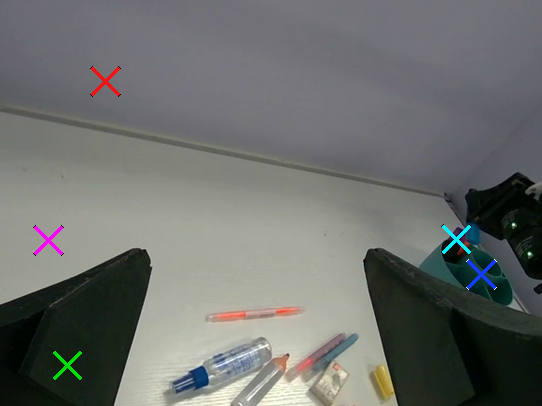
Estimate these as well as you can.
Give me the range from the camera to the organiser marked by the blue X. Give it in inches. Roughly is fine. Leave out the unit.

24

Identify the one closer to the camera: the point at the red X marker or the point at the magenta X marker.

point at the magenta X marker

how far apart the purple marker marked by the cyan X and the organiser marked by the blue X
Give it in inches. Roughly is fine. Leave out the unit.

3

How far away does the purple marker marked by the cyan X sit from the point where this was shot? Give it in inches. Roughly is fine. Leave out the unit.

26

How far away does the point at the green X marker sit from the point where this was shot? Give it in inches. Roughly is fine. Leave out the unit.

4

